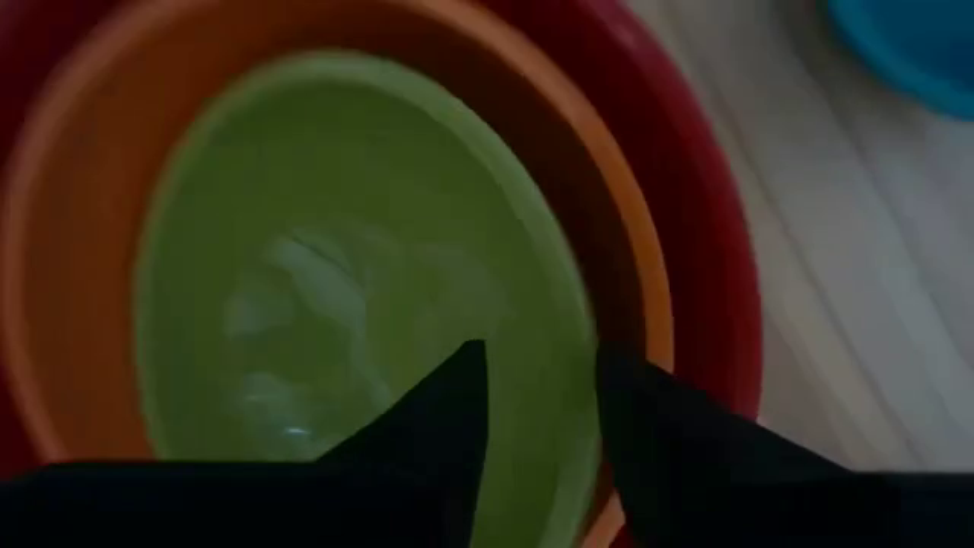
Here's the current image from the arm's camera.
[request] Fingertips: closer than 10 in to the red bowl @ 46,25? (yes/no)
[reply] Yes.
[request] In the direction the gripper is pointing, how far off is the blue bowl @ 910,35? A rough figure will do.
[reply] ~5 in.
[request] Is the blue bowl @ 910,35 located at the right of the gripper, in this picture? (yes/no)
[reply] Yes.
